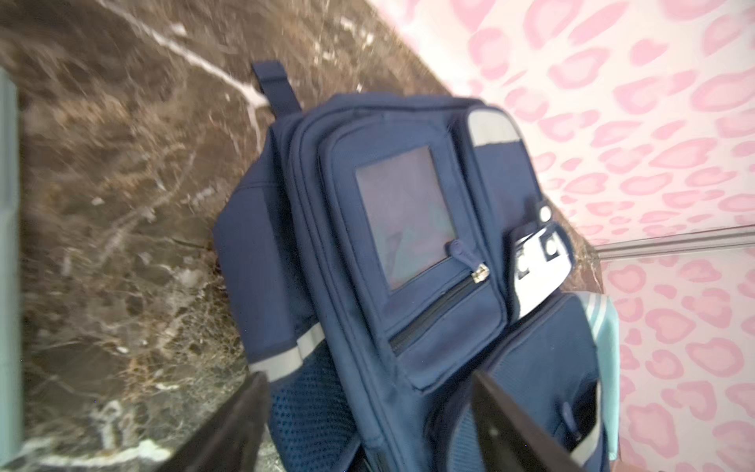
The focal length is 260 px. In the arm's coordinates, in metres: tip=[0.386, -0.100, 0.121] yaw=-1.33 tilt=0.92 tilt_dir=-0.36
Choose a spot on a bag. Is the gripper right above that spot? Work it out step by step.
Bag: pixel (394, 248)
Going straight down, the gripper lands at: (302, 364)
Error right in the picture ≈ 0.049 m
Error up in the picture ≈ 0.060 m
Picture right, in the arm's axes = (cos(yaw), sin(yaw)) = (cos(-1.33), sin(-1.33)) = (0.238, -0.971)
Picture up, in the arm's axes = (-sin(yaw), cos(yaw)) = (0.971, 0.238)
Move = error right × picture right + error up × picture up = 0.049 × (0.238, -0.971) + 0.060 × (0.971, 0.238) = (0.070, -0.033) m
Target = tip + move = (0.386, -0.100) + (0.070, -0.033) = (0.456, -0.133) m
Distance to move = √(0.070² + (-0.033)²) = 0.077 m
Lined up (within 0.02 m)? 0.077 ≥ 0.02, so no
